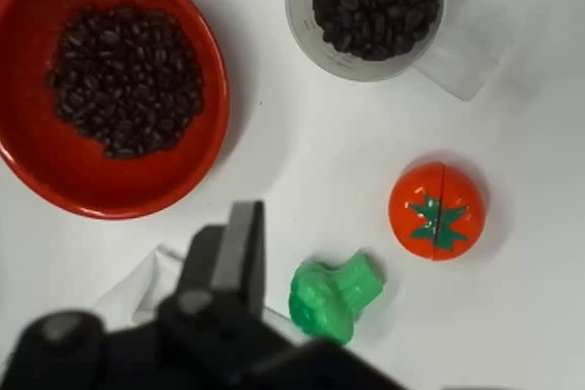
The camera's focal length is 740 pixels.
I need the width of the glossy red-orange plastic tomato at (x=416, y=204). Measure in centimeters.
About 5.8 centimeters.
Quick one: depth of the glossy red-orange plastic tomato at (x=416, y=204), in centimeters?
About 43.9 centimeters.
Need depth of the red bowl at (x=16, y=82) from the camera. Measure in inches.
About 19.0 inches.
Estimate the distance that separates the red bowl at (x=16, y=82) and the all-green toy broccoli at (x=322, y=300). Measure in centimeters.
About 24.4 centimeters.
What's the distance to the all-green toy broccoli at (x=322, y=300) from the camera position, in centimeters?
About 46.0 centimeters.
